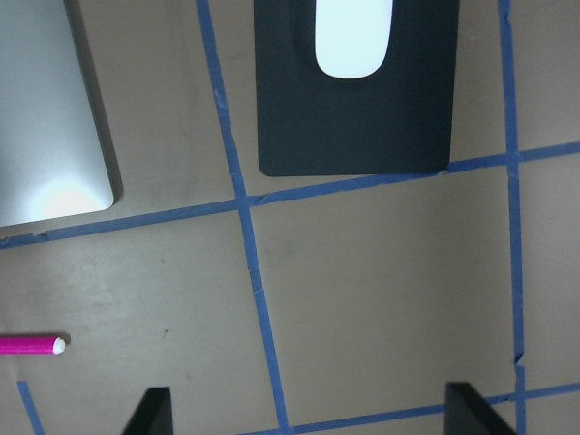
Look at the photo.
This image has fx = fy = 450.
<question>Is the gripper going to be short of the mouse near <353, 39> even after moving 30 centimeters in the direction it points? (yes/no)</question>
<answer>no</answer>
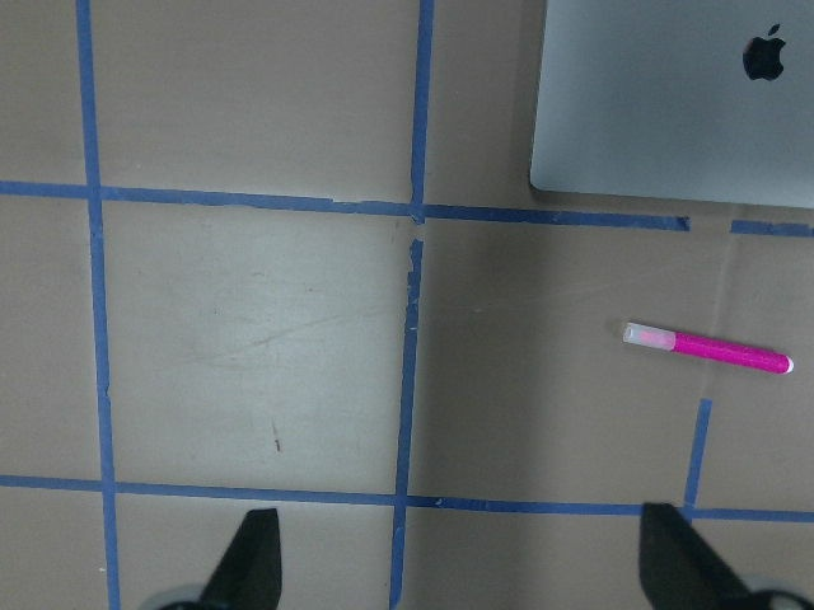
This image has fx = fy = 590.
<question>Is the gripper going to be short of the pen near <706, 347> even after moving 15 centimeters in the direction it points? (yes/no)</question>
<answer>yes</answer>
